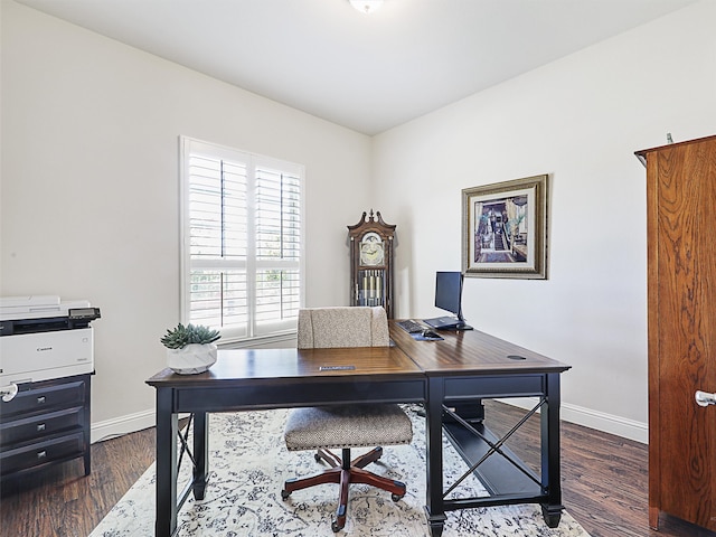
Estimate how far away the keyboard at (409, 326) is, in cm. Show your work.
Edge pixels: (398, 326), (423, 326)
Real size: about 19.1 cm
Apparent size = 423 - 398 = 25 px
Focal length: about 350 px
Depth = focal length * real size / apparent size = 350 * 19.1 / 25 = 267.4 cm
